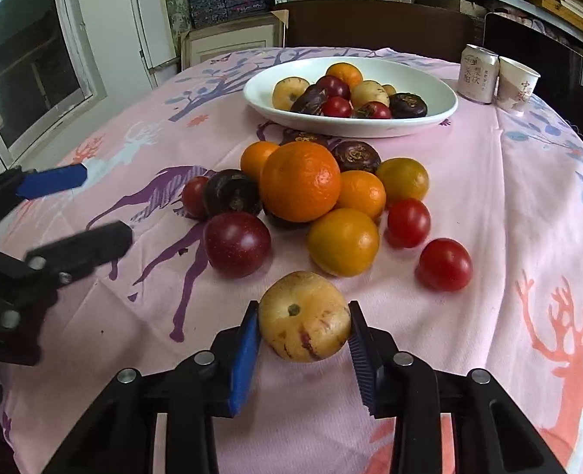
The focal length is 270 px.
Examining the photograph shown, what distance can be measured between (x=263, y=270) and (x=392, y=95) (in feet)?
0.755

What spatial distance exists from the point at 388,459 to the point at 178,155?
0.309 m

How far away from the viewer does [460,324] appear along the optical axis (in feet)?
0.384

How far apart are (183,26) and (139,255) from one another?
5.424ft

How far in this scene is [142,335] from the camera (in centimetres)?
13.8

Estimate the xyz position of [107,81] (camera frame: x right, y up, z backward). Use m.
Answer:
(-0.925, 0.767, -0.920)

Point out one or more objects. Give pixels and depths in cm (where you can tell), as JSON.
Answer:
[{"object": "paper cup", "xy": [516, 84]}, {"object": "pink deer-print tablecloth", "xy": [520, 214], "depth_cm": 15.4}, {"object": "white bowl", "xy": [441, 112]}, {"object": "can", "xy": [479, 73], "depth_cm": 26.5}, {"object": "pale yellow fruit", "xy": [304, 317], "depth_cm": 9.6}]

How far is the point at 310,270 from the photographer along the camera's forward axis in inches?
6.11

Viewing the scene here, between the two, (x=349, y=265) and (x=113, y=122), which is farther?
(x=113, y=122)

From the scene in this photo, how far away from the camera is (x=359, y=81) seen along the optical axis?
266 mm

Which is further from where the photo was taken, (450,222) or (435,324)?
(450,222)

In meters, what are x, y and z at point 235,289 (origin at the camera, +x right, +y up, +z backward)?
(-0.033, -0.031, -0.153)

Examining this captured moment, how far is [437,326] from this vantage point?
0.393 feet

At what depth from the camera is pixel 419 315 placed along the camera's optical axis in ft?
0.415

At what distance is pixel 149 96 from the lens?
0.443 meters

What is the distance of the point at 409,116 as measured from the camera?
0.233 metres

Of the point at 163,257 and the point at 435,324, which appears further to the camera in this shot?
the point at 163,257

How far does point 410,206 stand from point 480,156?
0.148 m
